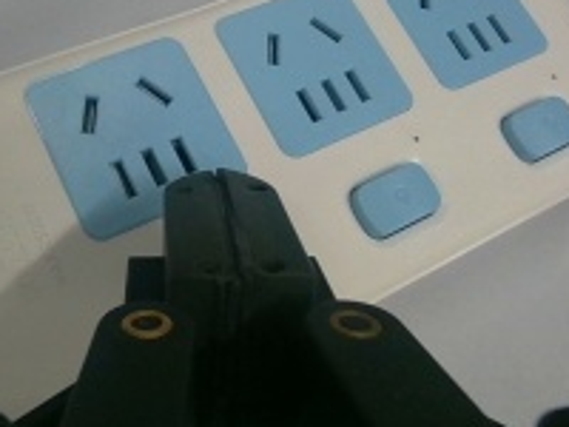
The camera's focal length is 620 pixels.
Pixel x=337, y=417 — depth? Approximately 6.7 centimeters
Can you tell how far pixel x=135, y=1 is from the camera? Approximately 16.1 centimeters
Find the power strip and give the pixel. x=268, y=86
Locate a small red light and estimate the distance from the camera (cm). I don't see any small red light in this image.
